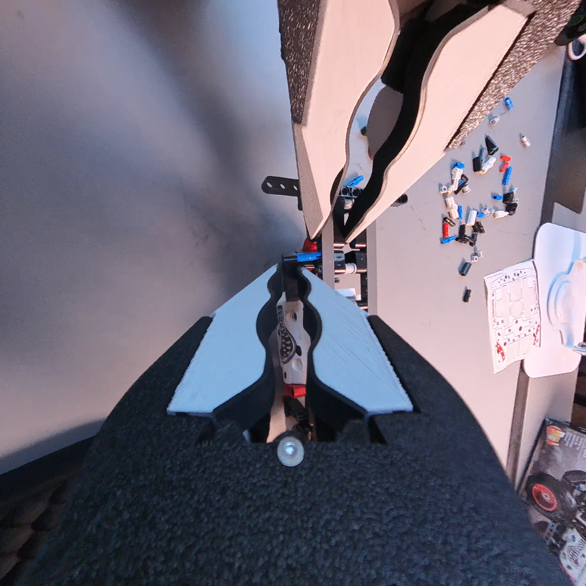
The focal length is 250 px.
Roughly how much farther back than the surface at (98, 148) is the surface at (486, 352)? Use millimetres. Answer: 166 mm
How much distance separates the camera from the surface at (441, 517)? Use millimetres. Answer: 43 mm
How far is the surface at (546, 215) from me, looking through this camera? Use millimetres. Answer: 356 mm
